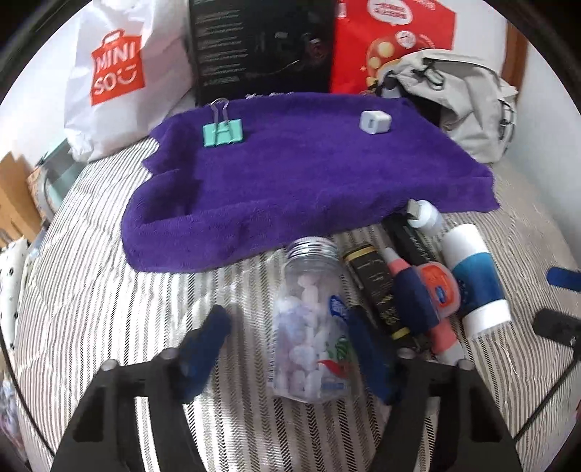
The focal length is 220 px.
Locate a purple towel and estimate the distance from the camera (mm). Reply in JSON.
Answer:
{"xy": [309, 178], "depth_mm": 185}

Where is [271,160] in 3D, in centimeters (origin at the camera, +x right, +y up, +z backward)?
(-1.6, 8.7, -20.0)

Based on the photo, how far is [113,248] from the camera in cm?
15.1

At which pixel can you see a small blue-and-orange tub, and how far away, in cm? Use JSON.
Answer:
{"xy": [432, 291], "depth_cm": 9.6}

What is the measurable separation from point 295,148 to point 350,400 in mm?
221

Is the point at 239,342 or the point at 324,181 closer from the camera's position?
the point at 239,342

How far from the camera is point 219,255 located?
0.424 ft

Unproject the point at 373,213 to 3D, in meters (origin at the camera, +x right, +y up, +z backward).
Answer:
(0.059, 0.026, -0.145)

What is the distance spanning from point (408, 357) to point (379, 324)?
0.048 meters

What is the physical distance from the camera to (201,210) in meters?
0.162

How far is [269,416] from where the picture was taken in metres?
0.091

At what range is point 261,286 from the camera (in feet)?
0.438

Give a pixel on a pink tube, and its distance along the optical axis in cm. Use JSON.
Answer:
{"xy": [436, 320], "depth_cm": 9.1}

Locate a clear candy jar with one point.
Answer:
(311,320)

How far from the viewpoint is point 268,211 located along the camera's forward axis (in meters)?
0.121

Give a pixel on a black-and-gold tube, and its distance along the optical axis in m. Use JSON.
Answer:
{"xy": [378, 287], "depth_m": 0.122}

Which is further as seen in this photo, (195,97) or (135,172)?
(195,97)

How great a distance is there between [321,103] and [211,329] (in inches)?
11.71

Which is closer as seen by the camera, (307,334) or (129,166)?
(307,334)

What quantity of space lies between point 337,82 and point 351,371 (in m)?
0.378

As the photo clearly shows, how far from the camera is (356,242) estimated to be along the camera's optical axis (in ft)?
0.497

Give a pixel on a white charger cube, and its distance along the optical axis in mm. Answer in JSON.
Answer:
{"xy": [375, 122], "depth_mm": 229}

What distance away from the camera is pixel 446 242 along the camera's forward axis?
134 mm
